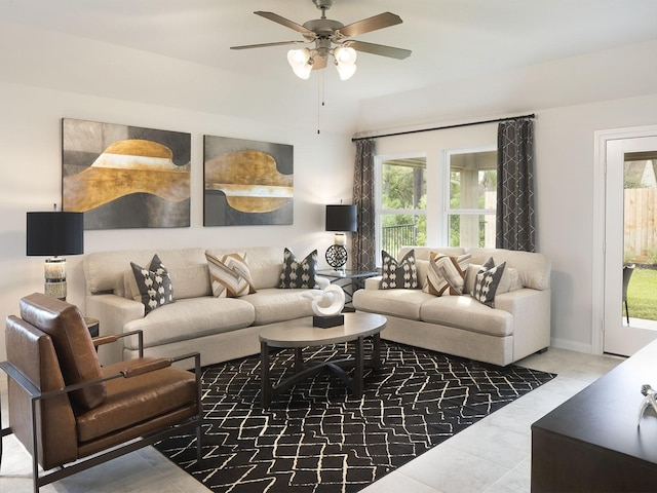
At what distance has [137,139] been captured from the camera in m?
5.00

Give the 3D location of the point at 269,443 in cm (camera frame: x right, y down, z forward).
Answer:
(-35, 117, 311)

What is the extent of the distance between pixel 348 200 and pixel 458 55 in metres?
2.82

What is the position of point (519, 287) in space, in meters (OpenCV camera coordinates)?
(1.86, 0.39, 5.09)

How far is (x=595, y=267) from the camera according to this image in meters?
5.01

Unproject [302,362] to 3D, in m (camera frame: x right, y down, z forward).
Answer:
(-0.22, 0.96, 4.33)

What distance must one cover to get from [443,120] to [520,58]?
135cm

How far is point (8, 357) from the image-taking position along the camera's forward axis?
2732mm

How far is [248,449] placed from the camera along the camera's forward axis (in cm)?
303

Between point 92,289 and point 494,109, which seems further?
point 494,109

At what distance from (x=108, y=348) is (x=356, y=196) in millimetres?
3904

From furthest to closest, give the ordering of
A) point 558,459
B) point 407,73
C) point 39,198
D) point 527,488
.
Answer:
1. point 407,73
2. point 39,198
3. point 527,488
4. point 558,459

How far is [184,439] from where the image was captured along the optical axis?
3.17m

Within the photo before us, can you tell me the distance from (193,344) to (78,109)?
2.32m

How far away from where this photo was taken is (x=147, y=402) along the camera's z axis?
103 inches

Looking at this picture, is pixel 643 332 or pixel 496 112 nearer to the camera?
pixel 643 332

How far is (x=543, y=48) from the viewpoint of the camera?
4664mm

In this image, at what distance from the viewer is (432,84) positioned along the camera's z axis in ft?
19.5

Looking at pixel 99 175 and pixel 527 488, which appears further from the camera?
pixel 99 175

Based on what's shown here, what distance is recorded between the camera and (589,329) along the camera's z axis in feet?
16.7

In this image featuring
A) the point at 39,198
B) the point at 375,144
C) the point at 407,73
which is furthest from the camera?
the point at 375,144

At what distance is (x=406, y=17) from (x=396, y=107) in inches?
102

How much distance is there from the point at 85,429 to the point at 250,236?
12.5ft
